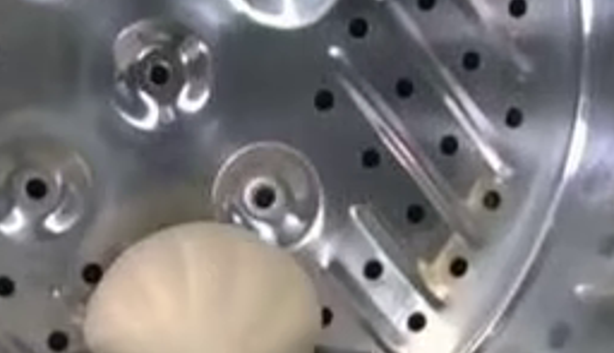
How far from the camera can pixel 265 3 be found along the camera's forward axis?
247mm

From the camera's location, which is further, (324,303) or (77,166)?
(324,303)

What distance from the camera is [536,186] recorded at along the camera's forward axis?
279 millimetres

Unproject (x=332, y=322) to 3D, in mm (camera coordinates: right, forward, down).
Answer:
(7, 264, 48)

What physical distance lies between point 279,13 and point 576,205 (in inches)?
4.48

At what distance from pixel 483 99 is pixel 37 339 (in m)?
0.17

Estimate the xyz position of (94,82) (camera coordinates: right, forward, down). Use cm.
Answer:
(-6.5, 23.5, -2.8)

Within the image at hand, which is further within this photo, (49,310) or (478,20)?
(478,20)

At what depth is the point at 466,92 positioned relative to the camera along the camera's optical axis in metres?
0.27

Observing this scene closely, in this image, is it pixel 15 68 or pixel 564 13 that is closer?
pixel 15 68

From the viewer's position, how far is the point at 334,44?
25.5cm

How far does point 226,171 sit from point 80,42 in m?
0.06

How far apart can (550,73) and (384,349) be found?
0.11 m

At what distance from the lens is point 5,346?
0.24 meters

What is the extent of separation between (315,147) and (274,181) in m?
0.02

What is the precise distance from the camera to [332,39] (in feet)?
0.84

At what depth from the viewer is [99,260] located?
0.24 meters

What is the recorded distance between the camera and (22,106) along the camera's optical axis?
0.754 ft

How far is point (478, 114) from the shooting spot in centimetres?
27.4

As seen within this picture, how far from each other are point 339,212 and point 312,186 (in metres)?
0.01

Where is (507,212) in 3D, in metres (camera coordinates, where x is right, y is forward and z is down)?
(0.066, 0.279, 0.012)
